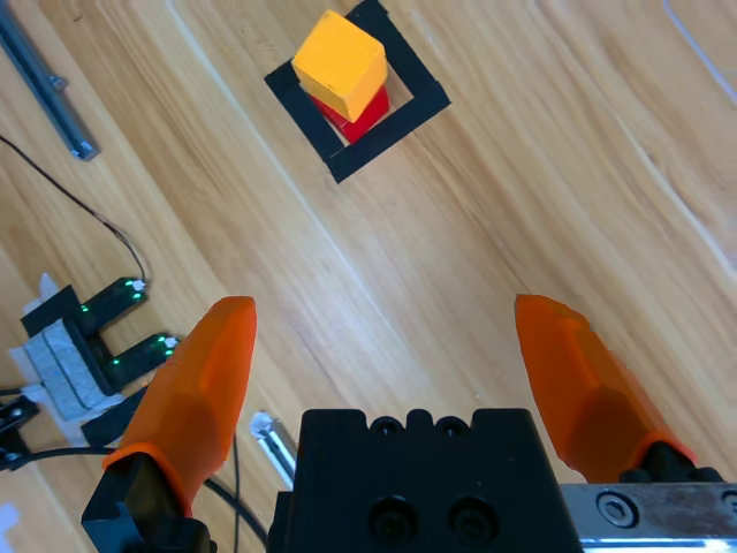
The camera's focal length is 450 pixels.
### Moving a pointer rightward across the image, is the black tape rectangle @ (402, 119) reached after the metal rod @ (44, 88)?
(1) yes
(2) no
1

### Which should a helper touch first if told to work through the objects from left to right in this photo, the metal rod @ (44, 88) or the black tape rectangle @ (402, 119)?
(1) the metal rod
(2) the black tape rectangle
1

